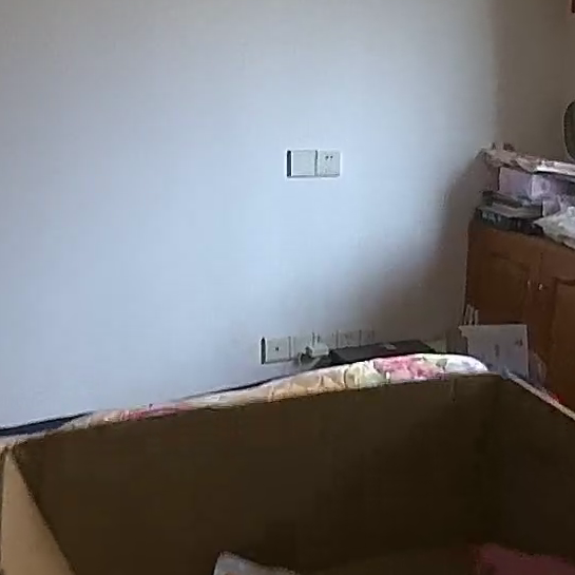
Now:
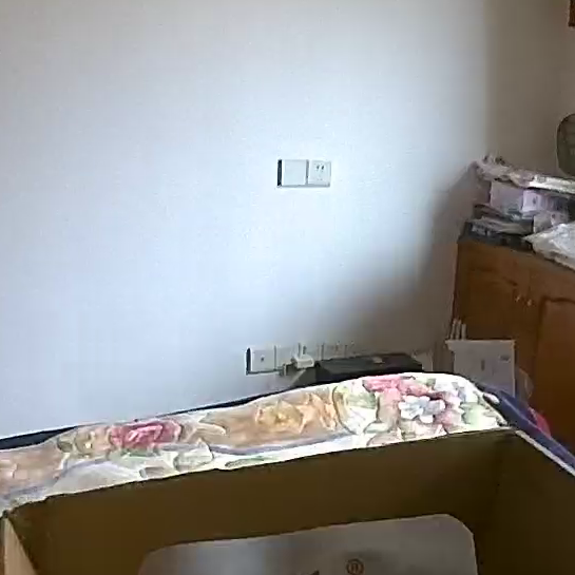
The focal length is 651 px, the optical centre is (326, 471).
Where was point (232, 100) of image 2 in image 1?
[240, 94]
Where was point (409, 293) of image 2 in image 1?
[422, 280]
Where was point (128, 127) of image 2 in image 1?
[137, 122]
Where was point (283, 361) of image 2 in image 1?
[297, 350]
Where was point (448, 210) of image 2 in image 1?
[458, 198]
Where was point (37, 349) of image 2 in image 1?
[53, 343]
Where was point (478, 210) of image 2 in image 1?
[488, 197]
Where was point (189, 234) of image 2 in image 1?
[201, 226]
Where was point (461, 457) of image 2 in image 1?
[454, 399]
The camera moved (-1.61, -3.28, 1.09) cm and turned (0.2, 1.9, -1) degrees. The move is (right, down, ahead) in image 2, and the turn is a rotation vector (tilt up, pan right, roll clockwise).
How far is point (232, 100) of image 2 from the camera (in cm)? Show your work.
Match in image 1: (240, 94)
Lens distortion: too large to triangulate
Depth ≈ 160.6 cm
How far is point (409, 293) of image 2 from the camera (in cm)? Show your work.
Match in image 1: (422, 280)
Lens distortion: too large to triangulate
Depth ≈ 213.9 cm
